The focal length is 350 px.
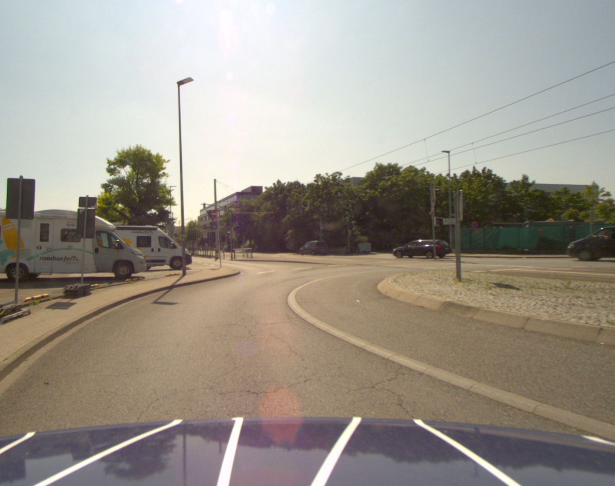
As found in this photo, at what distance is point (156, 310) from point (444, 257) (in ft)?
83.2

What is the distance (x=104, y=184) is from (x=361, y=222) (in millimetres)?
33494

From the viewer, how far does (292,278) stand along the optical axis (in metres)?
15.4

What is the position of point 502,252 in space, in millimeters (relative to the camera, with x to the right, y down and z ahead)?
(14776, 736, 30941)

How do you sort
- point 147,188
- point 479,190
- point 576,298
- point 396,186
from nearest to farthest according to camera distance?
point 576,298, point 147,188, point 396,186, point 479,190

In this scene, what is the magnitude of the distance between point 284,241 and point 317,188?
1813 centimetres

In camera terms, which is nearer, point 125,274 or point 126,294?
point 126,294

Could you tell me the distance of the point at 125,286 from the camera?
475 inches

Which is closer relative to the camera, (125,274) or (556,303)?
(556,303)

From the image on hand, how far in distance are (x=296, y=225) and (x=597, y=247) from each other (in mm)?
36806

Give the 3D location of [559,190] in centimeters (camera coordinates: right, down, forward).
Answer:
(4038, -867, 6720)

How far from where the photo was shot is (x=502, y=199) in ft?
185

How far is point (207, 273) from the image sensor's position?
17.7 metres

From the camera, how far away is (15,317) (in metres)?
6.09

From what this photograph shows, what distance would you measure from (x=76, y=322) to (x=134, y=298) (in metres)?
3.02

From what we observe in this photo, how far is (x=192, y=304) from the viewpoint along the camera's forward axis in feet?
30.6

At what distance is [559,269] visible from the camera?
58.4 feet

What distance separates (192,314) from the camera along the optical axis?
7.95 m

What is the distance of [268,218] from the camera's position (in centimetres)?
6146

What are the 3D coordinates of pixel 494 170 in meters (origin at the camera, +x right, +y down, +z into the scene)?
(25.46, -10.29, 55.63)

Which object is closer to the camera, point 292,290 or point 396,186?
point 292,290

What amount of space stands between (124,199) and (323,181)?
25168mm

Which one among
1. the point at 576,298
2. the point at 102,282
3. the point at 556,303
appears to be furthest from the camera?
the point at 102,282
